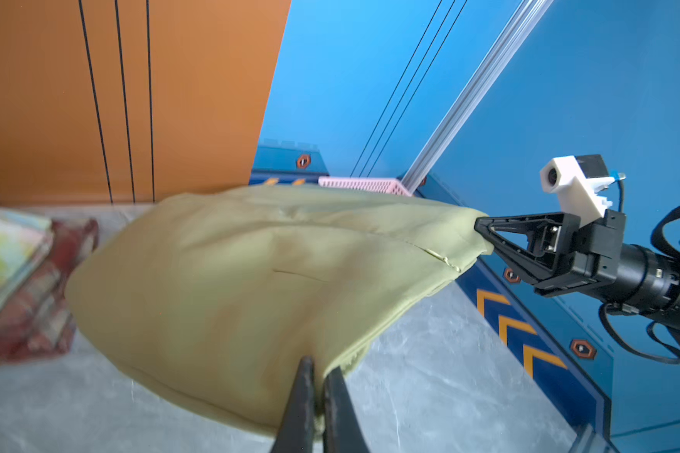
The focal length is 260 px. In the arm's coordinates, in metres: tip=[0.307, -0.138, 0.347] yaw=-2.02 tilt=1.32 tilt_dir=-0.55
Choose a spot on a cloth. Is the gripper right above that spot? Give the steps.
Cloth: pixel (31, 331)
Where the gripper would land: below the image
Error right in the image ≈ -0.243 m
Error up in the image ≈ 0.116 m
Image right, in the arm's axes = (cos(yaw), sin(yaw)) = (cos(-2.02), sin(-2.02)) = (-0.434, -0.901)
Image up, in the arm's axes = (-sin(yaw), cos(yaw)) = (0.901, -0.434)
Move = error right * image right + error up * image up = -0.243 * (-0.434, -0.901) + 0.116 * (0.901, -0.434) = (0.210, 0.169) m
New position = tip + move = (0.307, -0.138) + (0.210, 0.169) = (0.517, 0.031) m
Length of the move = sqrt(0.210^2 + 0.169^2) = 0.270 m
Lined up (within 0.02 m)? 0.270 >= 0.02, so no
